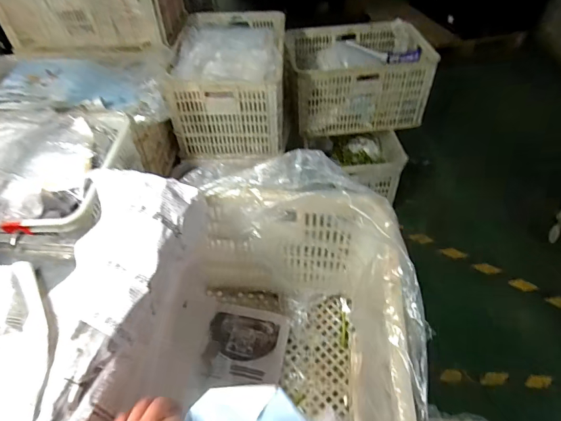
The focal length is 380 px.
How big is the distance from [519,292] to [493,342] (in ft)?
0.784

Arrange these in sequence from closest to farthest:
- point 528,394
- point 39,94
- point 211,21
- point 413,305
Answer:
point 413,305, point 39,94, point 528,394, point 211,21

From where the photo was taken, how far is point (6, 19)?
1.335m

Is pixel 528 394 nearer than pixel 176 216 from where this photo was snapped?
No

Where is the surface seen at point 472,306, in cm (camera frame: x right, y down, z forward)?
(86.3, 43.0, 172.4)

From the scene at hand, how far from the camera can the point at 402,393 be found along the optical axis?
0.427m

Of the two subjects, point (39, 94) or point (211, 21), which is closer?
point (39, 94)

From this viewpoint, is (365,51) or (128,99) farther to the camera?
(365,51)

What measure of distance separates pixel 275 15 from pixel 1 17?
39.50 inches

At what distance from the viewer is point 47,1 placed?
1.291 meters

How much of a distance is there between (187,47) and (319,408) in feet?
4.388

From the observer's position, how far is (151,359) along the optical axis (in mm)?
559

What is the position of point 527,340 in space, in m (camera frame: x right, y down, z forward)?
(0.979, 0.516, 1.522)

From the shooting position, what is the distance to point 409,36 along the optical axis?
1.843 m

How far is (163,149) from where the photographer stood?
4.596 ft

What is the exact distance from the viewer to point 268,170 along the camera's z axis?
1.990ft

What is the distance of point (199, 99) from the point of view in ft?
4.270

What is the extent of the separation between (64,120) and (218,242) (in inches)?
26.92

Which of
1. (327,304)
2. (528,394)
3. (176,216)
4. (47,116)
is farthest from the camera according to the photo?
(528,394)

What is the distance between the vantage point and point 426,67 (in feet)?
5.407

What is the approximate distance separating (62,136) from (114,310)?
790 mm

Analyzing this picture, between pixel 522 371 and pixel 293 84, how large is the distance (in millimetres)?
1488

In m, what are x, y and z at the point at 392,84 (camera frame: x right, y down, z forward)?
(0.477, -0.533, 1.632)
